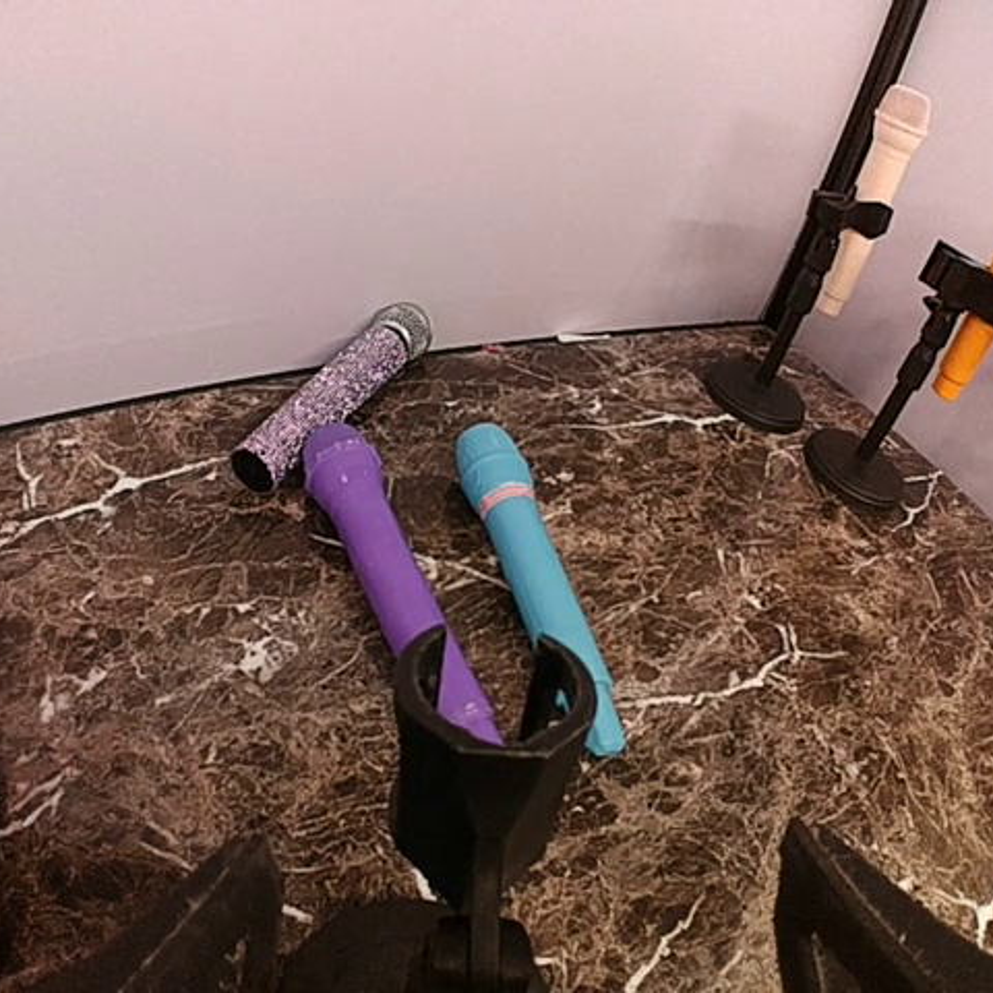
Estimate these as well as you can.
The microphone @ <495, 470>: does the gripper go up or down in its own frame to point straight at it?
Down
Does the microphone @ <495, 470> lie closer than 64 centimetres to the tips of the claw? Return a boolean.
True
